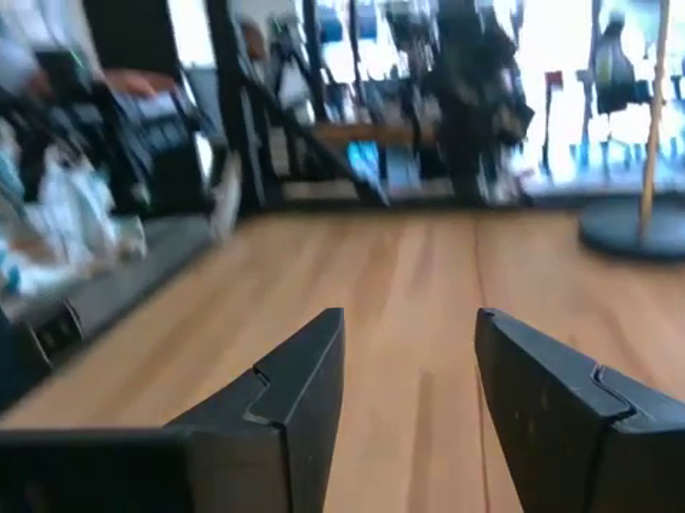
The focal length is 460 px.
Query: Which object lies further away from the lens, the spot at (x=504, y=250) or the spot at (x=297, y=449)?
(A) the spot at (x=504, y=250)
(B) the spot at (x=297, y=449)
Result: A
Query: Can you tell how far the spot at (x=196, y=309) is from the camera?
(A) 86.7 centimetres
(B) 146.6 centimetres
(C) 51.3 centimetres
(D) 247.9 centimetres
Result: C
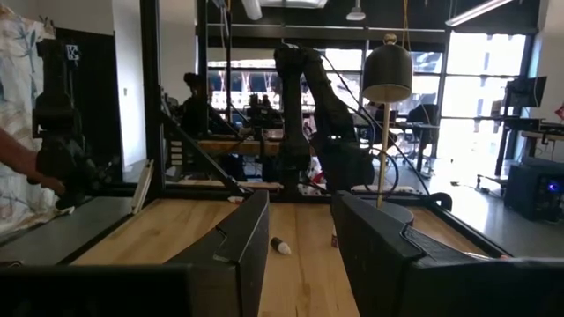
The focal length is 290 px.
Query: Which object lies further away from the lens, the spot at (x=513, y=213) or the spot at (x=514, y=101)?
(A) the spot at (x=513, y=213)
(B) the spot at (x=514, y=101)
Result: B
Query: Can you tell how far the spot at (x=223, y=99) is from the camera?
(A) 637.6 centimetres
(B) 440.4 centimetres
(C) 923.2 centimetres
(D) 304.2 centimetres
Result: B
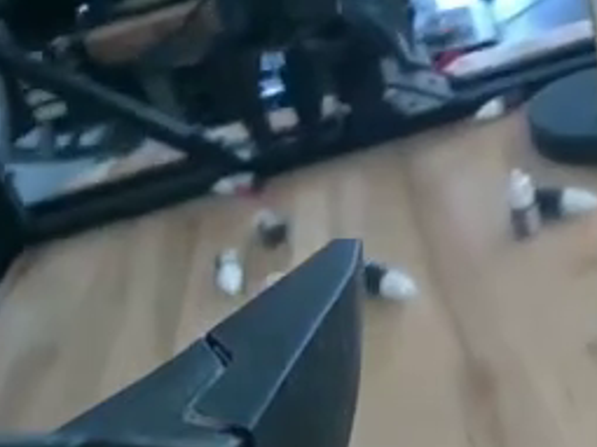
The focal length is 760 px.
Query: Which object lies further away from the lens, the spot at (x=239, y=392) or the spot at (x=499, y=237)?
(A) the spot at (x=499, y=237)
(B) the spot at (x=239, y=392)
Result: A
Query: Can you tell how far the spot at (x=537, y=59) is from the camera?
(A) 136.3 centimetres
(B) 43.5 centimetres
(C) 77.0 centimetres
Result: C
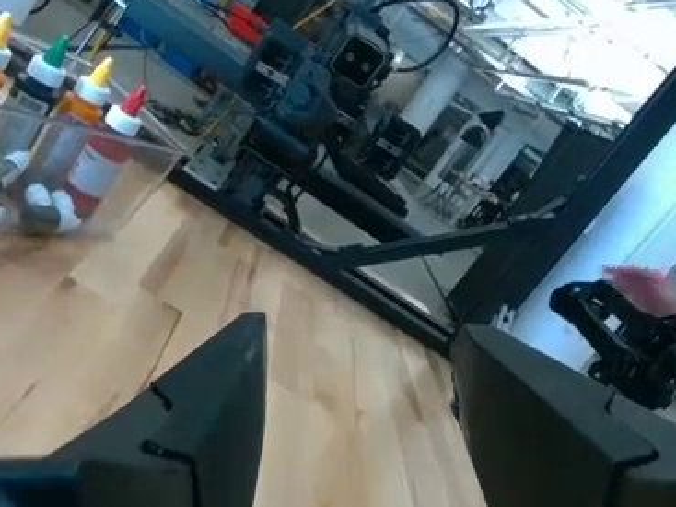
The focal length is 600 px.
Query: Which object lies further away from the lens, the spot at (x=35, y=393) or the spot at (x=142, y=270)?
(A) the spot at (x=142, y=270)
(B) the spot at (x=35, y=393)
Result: A
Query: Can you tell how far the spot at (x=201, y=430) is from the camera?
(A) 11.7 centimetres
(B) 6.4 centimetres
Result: B
